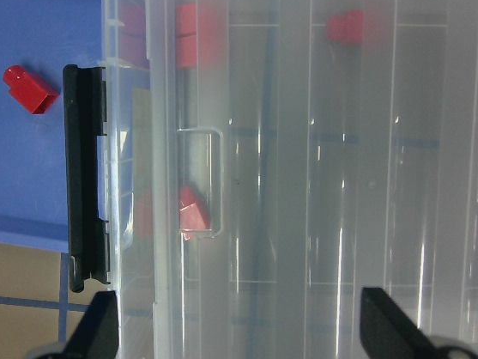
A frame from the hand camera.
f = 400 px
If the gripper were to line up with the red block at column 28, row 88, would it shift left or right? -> Left for the red block at column 28, row 88.
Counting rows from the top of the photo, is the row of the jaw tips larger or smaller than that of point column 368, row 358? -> The row number is smaller for the jaw tips.
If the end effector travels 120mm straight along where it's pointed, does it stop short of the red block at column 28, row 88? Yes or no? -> yes
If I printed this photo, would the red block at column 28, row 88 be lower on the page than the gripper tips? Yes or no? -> No.
